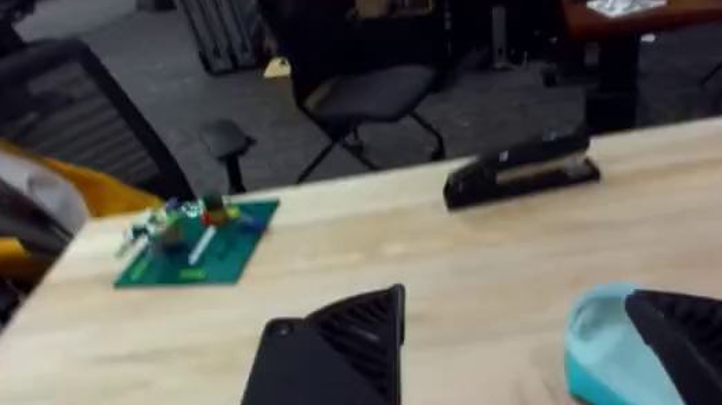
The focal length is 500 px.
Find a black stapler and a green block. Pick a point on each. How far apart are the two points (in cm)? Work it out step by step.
Black stapler: at (542, 163), depth ≈ 57.0 cm
Green block: at (158, 267), depth ≈ 58.3 cm
Difference in the image plane ≈ 45.7 cm
Depth difference = 58.3 - 57.0 = 1.3 cm
Straight-line distance = sqrt(difference in the image plane^2 + depth difference^2) = sqrt(45.7^2 + 1.3^2) = 45.7 cm
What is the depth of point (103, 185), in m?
1.089
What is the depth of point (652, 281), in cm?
44.4
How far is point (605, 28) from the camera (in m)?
1.272
